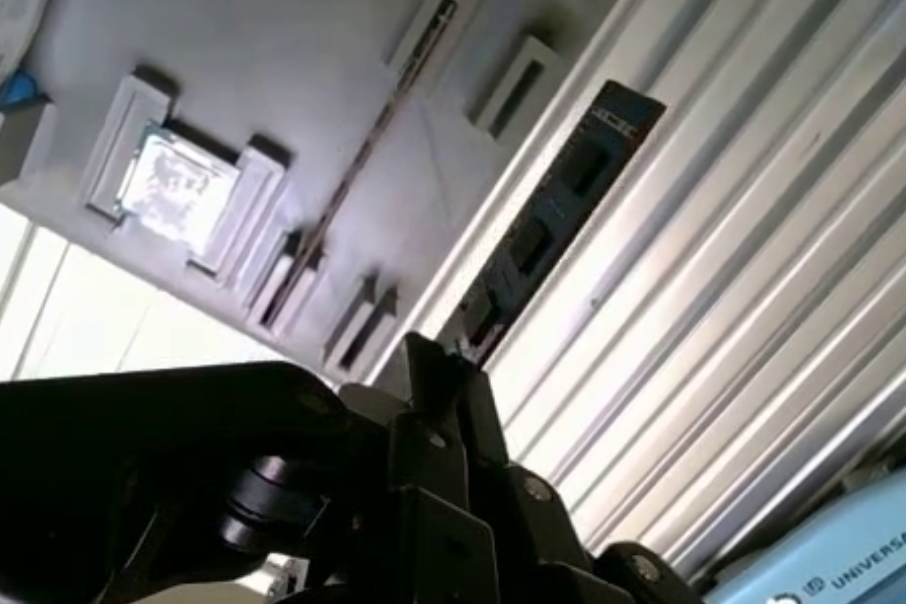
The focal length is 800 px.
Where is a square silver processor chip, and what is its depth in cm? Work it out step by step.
Position in the image: (179, 187)
Edges: (133, 169), (222, 213)
Span in pixels = sqrt((222 - 133)^2 + (213 - 169)^2) = 99 px
True span ≈ 3.6 cm
Depth = focal length * true span / span in pixels = 800 * 3.6 / 99 = 29.1 cm
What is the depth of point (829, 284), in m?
0.336
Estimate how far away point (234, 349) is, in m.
0.349
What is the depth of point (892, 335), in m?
0.347
